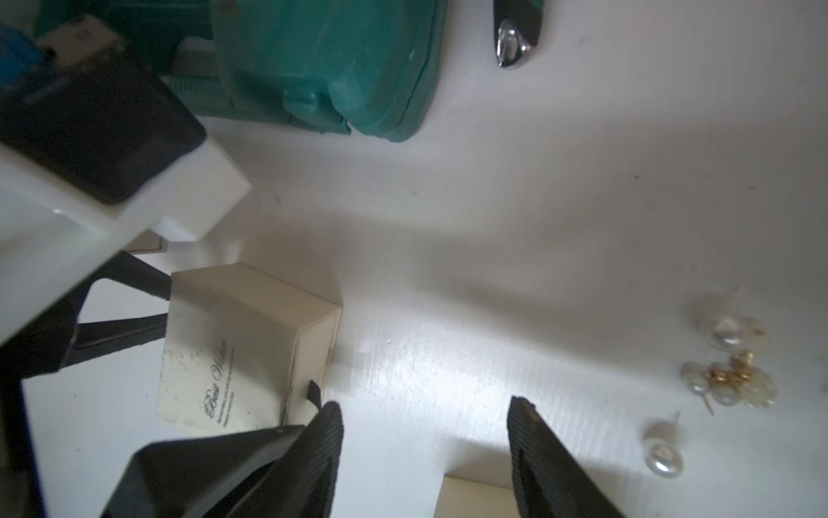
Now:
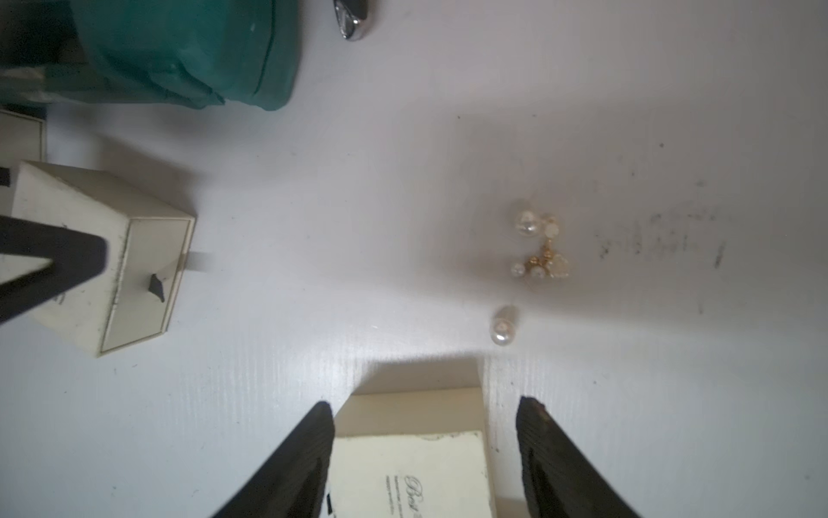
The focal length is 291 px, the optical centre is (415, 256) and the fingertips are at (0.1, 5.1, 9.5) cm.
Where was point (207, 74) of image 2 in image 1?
[356, 111]
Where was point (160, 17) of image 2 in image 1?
[313, 38]
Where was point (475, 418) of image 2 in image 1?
out of view
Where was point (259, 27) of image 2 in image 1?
[417, 55]
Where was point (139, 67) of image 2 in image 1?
[271, 92]
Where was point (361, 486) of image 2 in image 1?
out of view
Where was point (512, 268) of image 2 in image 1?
[691, 382]
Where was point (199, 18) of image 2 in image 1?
[360, 42]
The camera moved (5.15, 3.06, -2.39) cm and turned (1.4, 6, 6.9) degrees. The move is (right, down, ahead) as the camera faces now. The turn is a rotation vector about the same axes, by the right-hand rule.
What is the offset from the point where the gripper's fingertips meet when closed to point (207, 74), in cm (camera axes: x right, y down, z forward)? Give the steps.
Match in image 1: (356, 111)
Lens distortion: small
Without the rotation = (356, 111) rotated by (-1.4, -6, -6.9) degrees = (307, 126)
Shift in x = 307 - 207 = 100 px
Pixels from centre = 307 - 415 = -108 px
Depth = (focal length * move right - pixels from centre * move ahead) / shift = (291 * 5.15 - (-108) * (-2.39)) / 100 = (1498.65 - 258.12) / 100 = 1240.53 / 100 = 12.4 cm
Right of the camera ~ -8.9 cm
Down from the camera ~ -7.3 cm
Offset = (right, down, depth) - fingertips = (-8.9, -7.3, 12.4) - (0.1, 5.1, 9.5) = (-9.0, -12.4, 2.9) cm
Between the fingers? no
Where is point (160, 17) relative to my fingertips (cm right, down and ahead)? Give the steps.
Match in image 1: (313, 38)
Lens distortion: small
Without the rotation = (313, 38) rotated by (-1.4, -6, -6.9) degrees = (253, 55)
Shift in x = 253 - 160 = 93 px
Pixels from centre = 253 - 415 = -162 px
Depth = (focal length * move right - pixels from centre * move ahead) / shift = (291 * 5.15 - (-162) * (-2.39)) / 93 = (1498.65 - 387.18) / 93 = 1111.47 / 93 = 12.0 cm
Right of the camera ~ -10.6 cm
Down from the camera ~ -9.2 cm
Offset = (right, down, depth) - fingertips = (-10.6, -9.2, 12.0) - (0.1, 5.1, 9.5) = (-10.7, -14.3, 2.5) cm
Between the fingers? no
